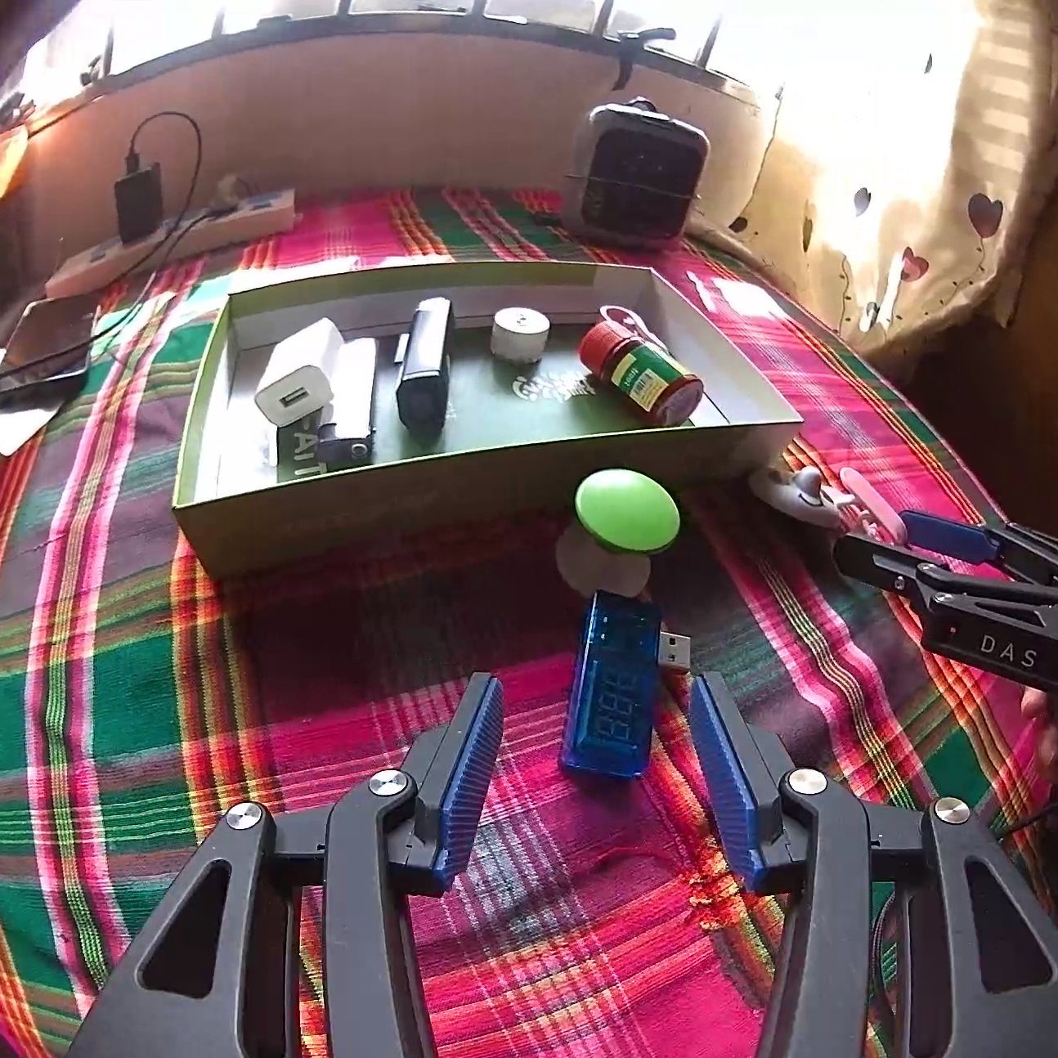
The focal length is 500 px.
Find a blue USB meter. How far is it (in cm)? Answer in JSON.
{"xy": [614, 688], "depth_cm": 13.5}
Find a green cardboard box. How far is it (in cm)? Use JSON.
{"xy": [465, 483], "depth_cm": 15.1}
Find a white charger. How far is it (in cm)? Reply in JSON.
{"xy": [302, 385], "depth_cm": 16.3}
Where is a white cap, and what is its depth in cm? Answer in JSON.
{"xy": [520, 333], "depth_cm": 21.9}
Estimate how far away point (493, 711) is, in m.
0.107
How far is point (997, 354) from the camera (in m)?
0.667
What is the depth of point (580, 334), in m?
0.265
